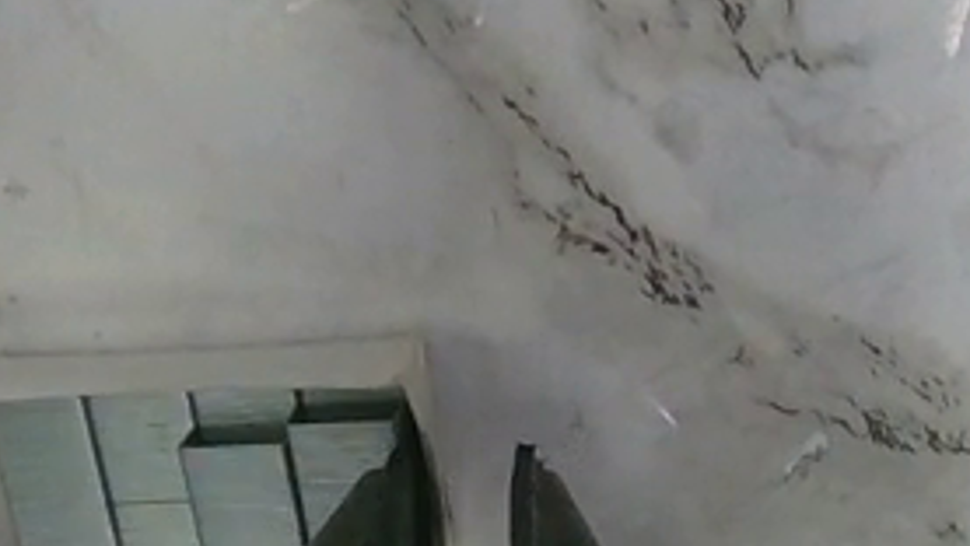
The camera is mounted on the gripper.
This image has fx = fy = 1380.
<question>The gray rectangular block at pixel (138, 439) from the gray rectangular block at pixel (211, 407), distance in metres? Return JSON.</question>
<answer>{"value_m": 0.010}</answer>
